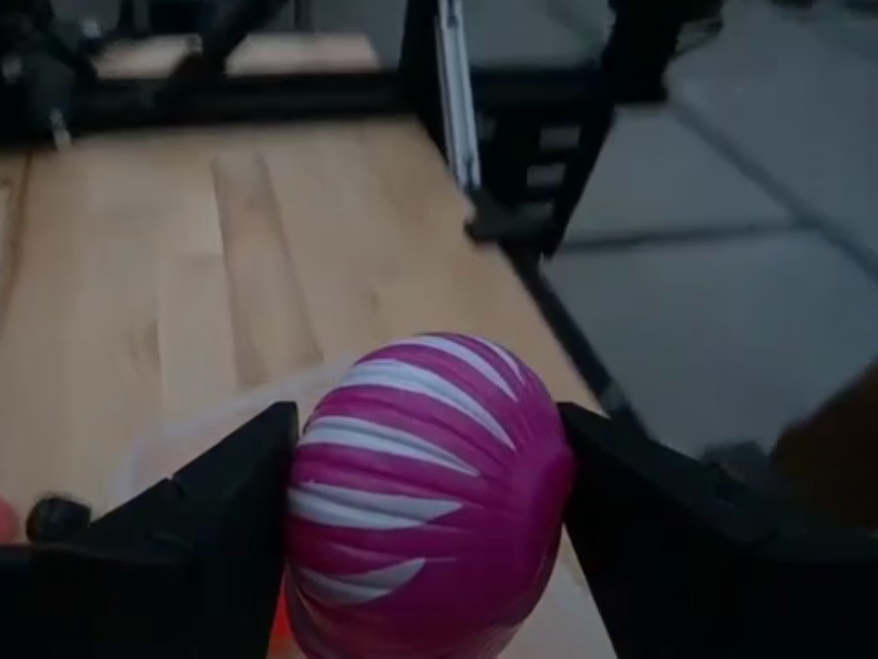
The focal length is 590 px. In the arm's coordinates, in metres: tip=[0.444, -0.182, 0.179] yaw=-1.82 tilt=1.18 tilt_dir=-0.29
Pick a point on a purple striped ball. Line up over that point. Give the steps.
Purple striped ball: at (427, 493)
Where the gripper would land: (426, 439)
Offset right in the picture: about -0.005 m
Offset up in the picture: about -0.023 m
Picture right, in the arm's axes = (cos(yaw), sin(yaw)) = (cos(-1.82), sin(-1.82)) = (-0.247, -0.969)
Picture up, in the arm's axes = (-sin(yaw), cos(yaw)) = (0.969, -0.247)
Move = offset right * picture right + offset up * picture up = -0.005 * (-0.247, -0.969) + (-0.023) * (0.969, -0.247) = (-0.021, 0.011) m
Target = tip + move = (0.444, -0.182) + (-0.021, 0.011) = (0.423, -0.171) m
Distance to move = sqrt((-0.021)^2 + 0.011^2) = 0.024 m
Lined up before moving (within 0.02 m)? 0.024 >= 0.02, so no
